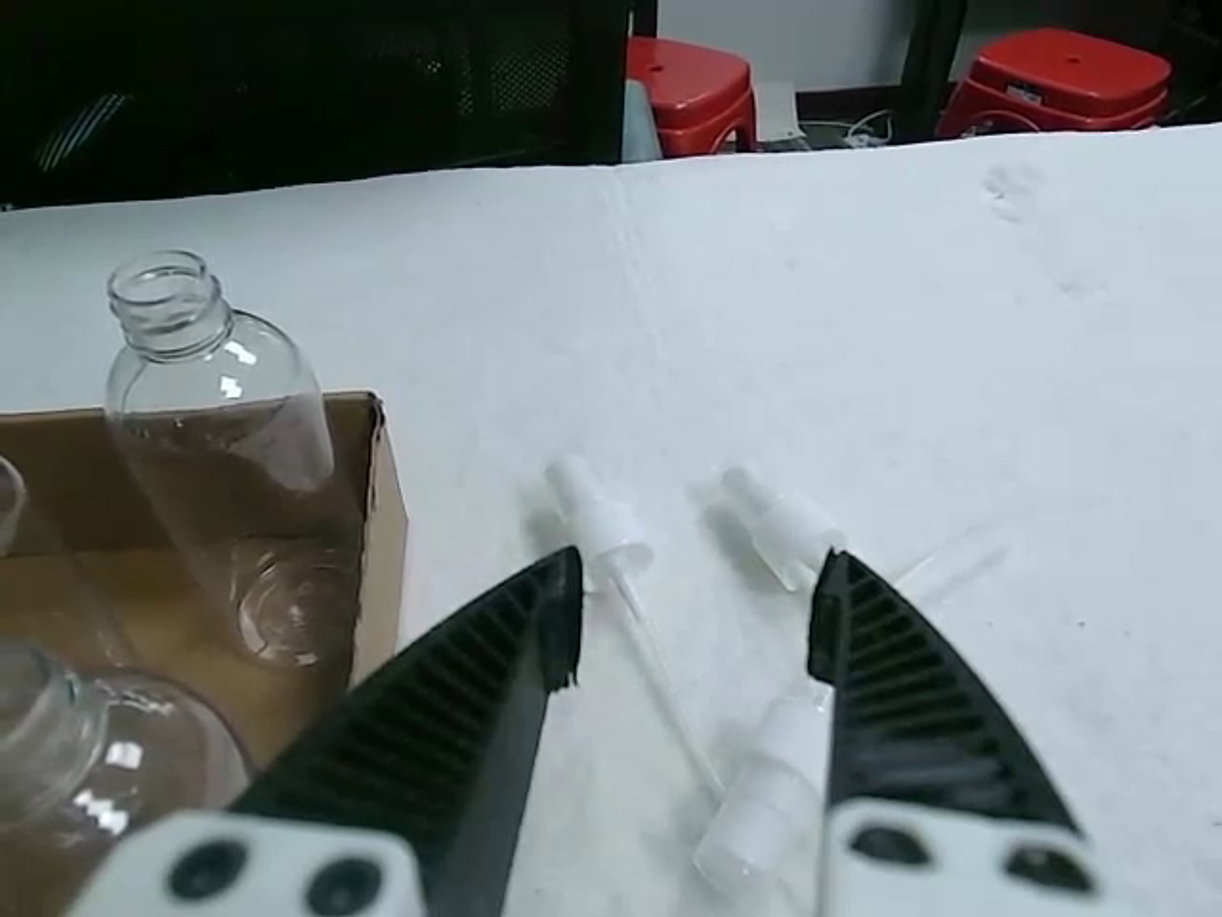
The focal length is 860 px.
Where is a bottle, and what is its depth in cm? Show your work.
Location: (214, 400)
Edges: (155, 505), (324, 411)
Size in pixels = sqrt((324 - 155)^2 + (505 - 411)^2) = 193 px
True size ≈ 4.3 cm
Depth = focal length * true size / size in pixels = 860 * 4.3 / 193 = 19.2 cm
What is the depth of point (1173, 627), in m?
0.256
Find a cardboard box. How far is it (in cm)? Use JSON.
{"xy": [83, 488], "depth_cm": 24.9}
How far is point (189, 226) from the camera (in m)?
0.405
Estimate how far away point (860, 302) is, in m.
0.375
